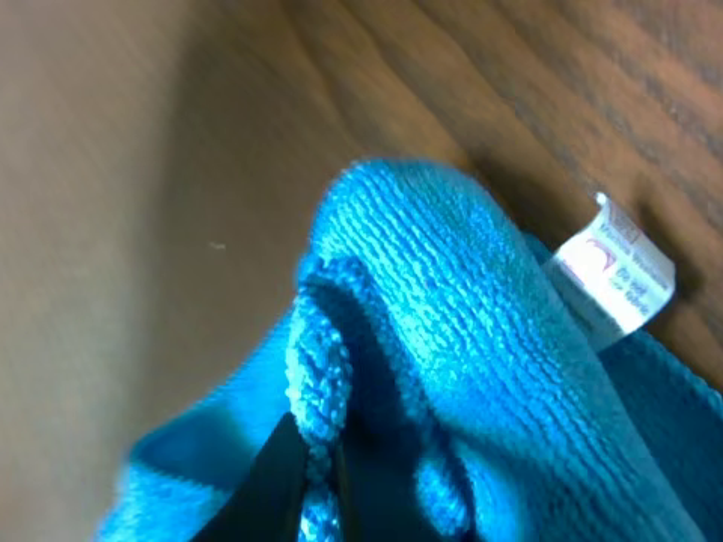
[request] Is the distance from the camera to the spot at pixel <708, 378> greater than the distance to the spot at pixel <74, 414>? Write 1 for yes and 0 for no.
[reply] 0
[request] I'm wondering how far the spot at pixel <484, 452> is from the spot at pixel <449, 57>. [cm] Leave out the unit.
[reply] 10.2
[request] If I drew a straight line from the spot at pixel <74, 414> to the spot at pixel <6, 354>, how long would it be, in cm? Leave out the unit.
[reply] 4.4
[request] camera to the spot at pixel <479, 371> distance pls
[cm] Leave out the unit.
[reply] 8.0
